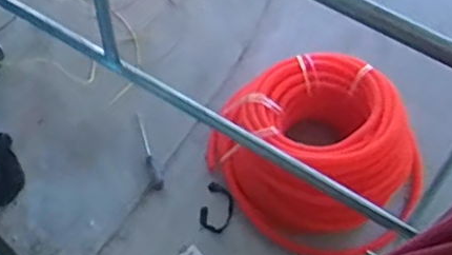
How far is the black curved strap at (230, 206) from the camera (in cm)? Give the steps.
Opposite edges: (224, 187), (210, 231)
Actual size: about 11.8 cm
Size in pixels = sqrt((224 - 210)^2 + (231 - 187)^2) = 46 px
Focal length: about 630 px
Depth = focal length * actual size / size in pixels = 630 * 11.8 / 46 = 161.6 cm
